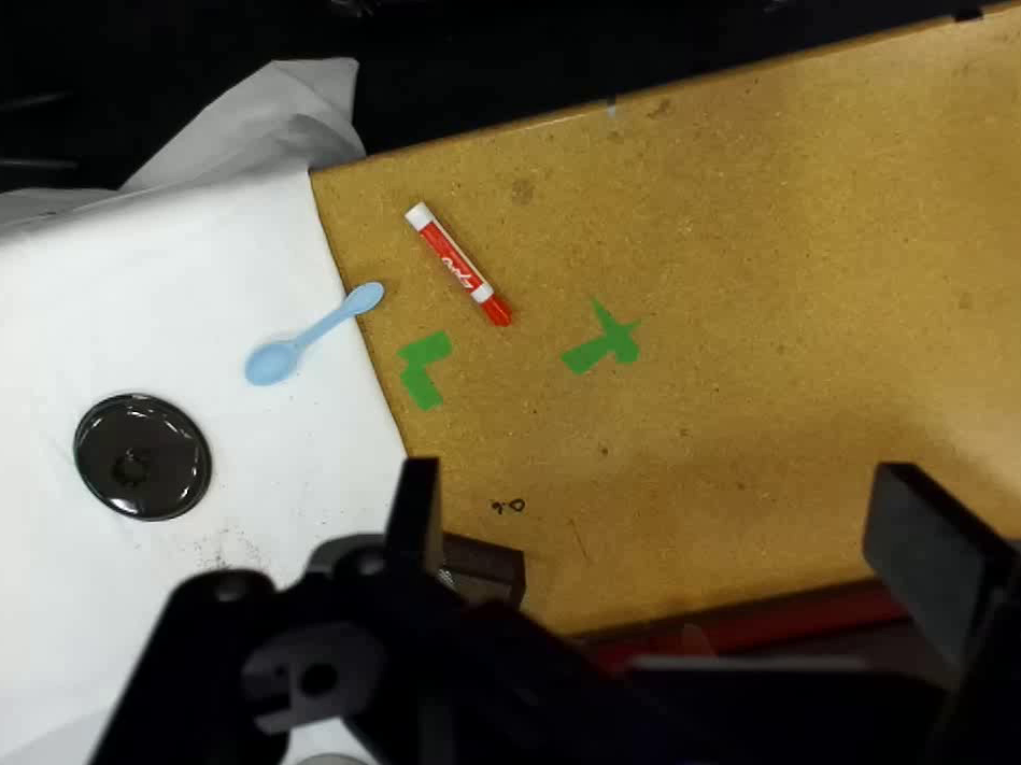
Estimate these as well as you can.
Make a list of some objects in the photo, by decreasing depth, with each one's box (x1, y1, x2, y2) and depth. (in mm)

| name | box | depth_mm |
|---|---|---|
| black round lid | [74, 394, 211, 521] | 702 |
| light blue spoon | [244, 282, 384, 386] | 680 |
| red marker | [406, 202, 511, 326] | 628 |

